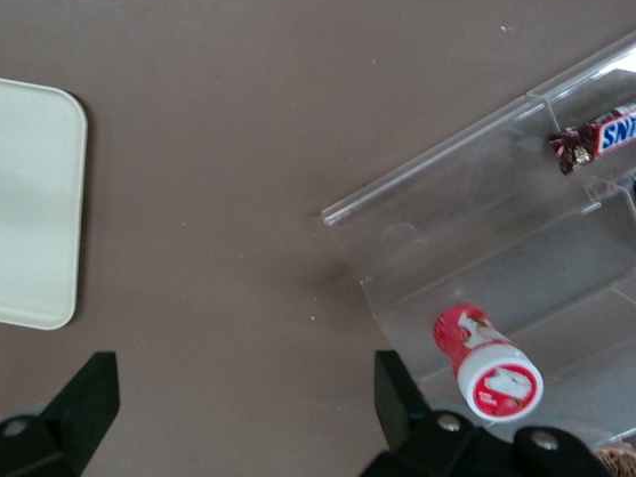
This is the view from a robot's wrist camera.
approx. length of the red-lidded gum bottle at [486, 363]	9.9 cm
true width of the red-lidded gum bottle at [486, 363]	5.2 cm
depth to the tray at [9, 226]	47.0 cm
